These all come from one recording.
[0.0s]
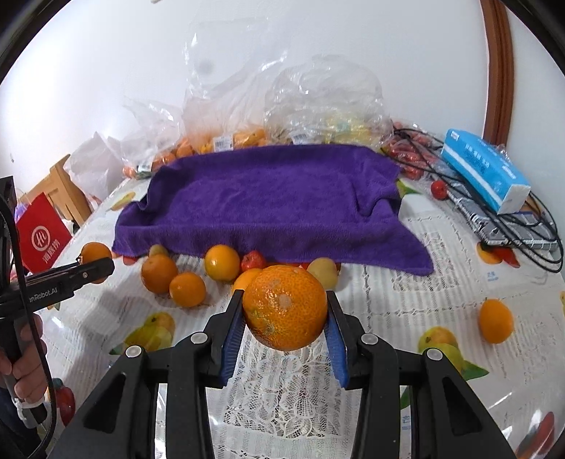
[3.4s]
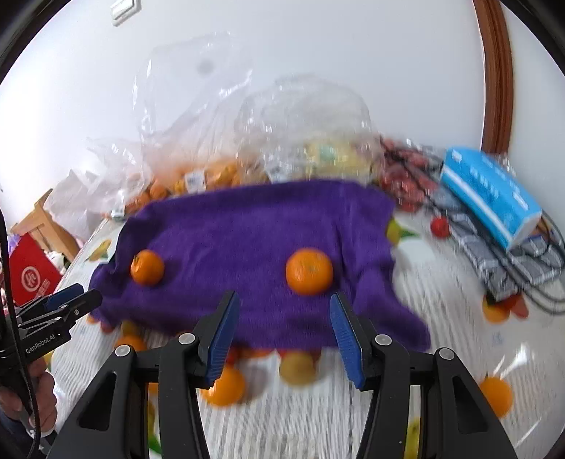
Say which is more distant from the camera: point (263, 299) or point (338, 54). Point (338, 54).
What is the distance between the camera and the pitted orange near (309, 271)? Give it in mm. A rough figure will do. 187 mm.
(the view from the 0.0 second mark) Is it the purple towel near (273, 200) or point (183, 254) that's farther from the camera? The purple towel near (273, 200).
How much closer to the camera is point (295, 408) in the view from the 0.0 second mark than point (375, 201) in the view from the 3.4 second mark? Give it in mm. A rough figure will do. 149 mm.
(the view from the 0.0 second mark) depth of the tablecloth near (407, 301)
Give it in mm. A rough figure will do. 162 mm.
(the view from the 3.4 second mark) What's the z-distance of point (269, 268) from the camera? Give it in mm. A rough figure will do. 234 mm.
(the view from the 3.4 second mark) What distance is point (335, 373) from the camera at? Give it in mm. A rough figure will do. 144 mm.
